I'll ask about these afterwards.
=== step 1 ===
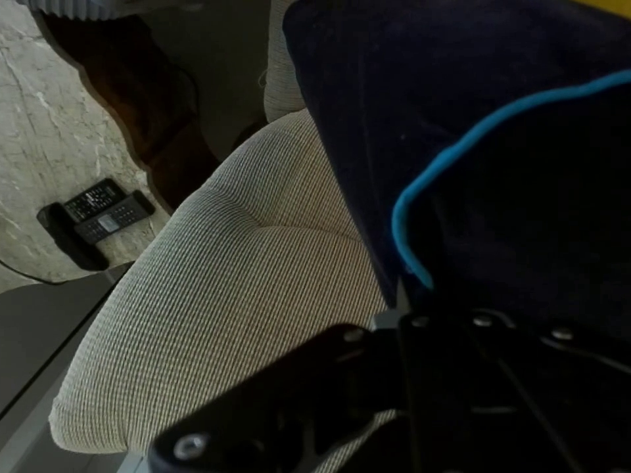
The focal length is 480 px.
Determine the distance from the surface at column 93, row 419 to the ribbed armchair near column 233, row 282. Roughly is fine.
208 mm.
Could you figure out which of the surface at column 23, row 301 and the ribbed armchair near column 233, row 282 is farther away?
The surface at column 23, row 301.
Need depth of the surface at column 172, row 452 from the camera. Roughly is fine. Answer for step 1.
84 mm.
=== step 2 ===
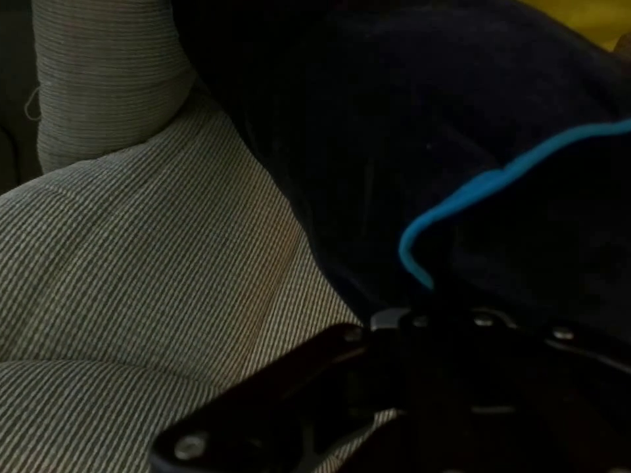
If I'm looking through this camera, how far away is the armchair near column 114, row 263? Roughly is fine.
390 mm.
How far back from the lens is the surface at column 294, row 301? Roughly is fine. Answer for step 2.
471 mm.
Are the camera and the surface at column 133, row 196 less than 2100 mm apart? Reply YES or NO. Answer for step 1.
YES.
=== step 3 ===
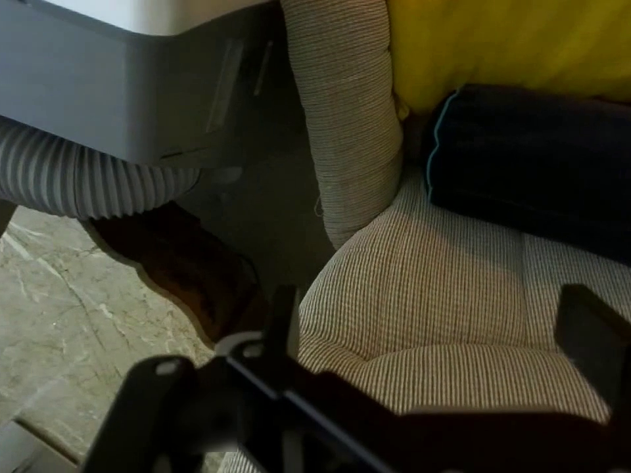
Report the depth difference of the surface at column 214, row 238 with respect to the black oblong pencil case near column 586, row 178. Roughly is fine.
479 mm.
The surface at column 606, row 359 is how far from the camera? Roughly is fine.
127 mm.
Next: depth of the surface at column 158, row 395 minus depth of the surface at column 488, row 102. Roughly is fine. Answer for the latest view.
-459 mm.
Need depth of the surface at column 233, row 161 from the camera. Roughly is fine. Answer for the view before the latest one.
496 mm.
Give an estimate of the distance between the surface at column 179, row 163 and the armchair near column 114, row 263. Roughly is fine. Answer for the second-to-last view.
118 mm.
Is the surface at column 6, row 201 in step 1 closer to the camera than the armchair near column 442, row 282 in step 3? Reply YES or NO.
NO.
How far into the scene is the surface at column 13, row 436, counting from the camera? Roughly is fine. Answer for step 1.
1385 mm.
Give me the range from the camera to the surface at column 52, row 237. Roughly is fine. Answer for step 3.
762 mm.
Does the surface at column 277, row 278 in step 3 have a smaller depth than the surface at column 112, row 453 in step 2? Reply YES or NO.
NO.
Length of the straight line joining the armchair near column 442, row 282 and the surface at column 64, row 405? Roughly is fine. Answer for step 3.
740 mm.
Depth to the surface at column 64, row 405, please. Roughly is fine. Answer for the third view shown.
896 mm.
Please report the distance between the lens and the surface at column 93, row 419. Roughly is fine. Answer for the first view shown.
534 mm.
